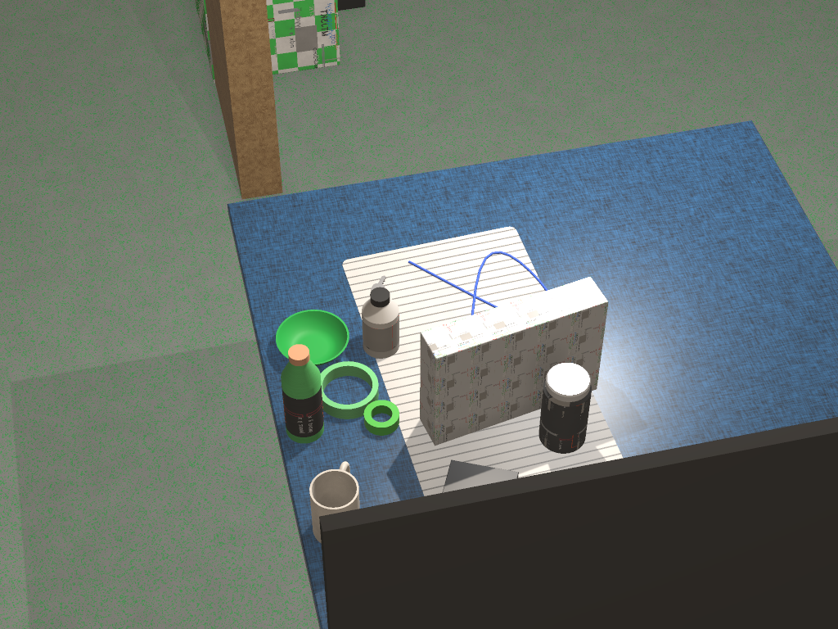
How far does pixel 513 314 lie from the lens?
87.80 inches

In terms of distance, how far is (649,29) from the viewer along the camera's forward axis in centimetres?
440.8

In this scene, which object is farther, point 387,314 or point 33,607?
point 33,607

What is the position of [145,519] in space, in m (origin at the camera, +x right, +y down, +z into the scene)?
(-0.574, 0.430, 3.288)

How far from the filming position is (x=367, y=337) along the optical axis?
2.410 m

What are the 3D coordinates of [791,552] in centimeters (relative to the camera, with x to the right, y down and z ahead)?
(45.2, 28.8, 190.2)

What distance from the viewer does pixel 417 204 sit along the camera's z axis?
2.668 metres

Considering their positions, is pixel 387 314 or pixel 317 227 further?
pixel 317 227

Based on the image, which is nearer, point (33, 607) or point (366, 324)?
point (366, 324)

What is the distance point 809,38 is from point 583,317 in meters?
2.426

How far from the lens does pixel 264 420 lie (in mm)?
3466

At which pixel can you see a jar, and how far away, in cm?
[565, 408], 222.6 cm

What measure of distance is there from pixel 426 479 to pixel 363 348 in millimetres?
269

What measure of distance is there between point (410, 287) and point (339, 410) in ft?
0.948

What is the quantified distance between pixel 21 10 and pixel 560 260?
8.036 feet

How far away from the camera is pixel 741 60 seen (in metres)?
4.316

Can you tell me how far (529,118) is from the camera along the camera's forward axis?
4.151m

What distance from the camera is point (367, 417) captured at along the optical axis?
2.332m
